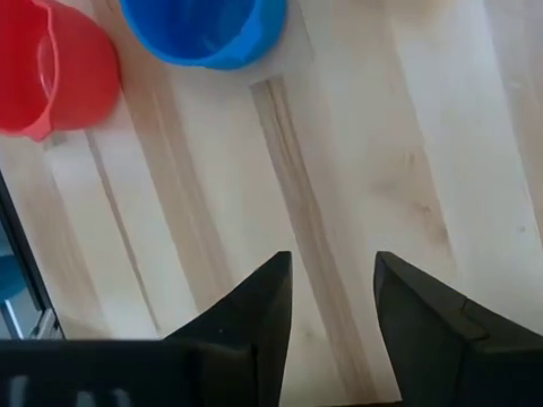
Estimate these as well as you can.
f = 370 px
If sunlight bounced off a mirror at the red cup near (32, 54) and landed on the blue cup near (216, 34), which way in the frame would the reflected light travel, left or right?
right
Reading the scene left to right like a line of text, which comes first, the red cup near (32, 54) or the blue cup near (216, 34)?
the red cup
